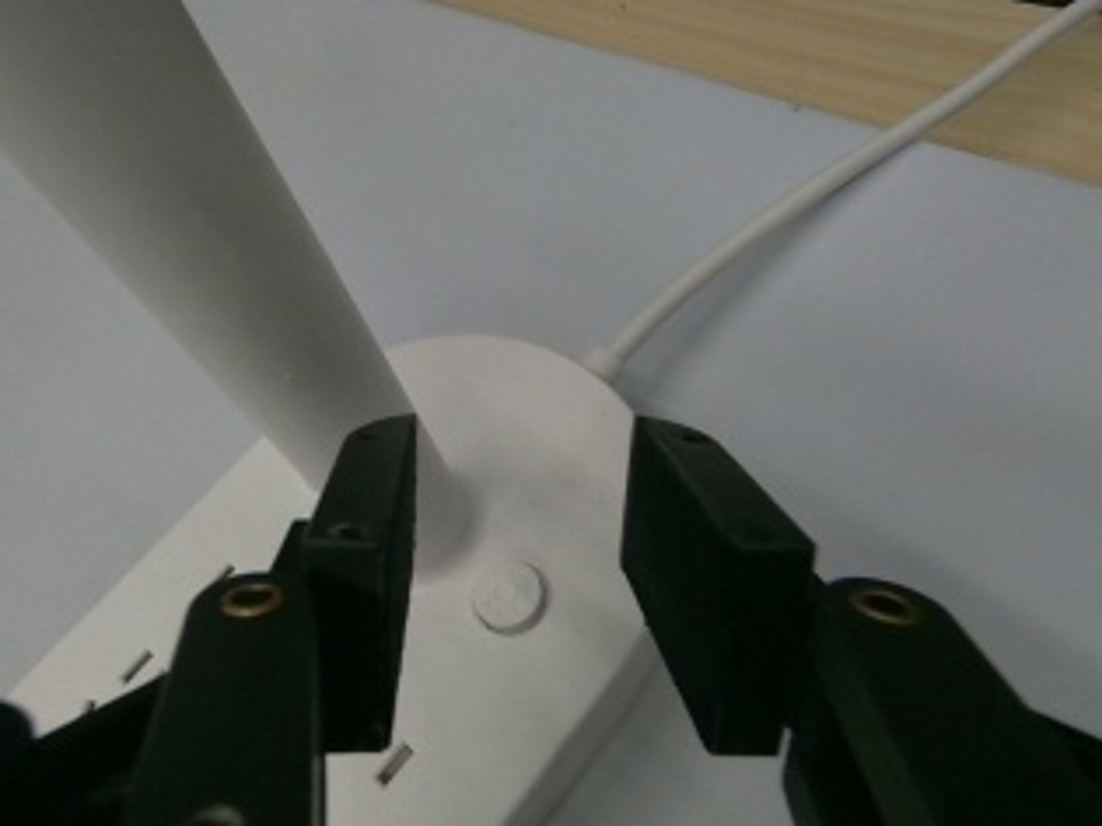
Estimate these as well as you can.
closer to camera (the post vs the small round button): The post
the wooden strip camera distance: 23.1 cm
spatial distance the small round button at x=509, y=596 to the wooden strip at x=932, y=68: 21.5 cm
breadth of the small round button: 1.3 cm
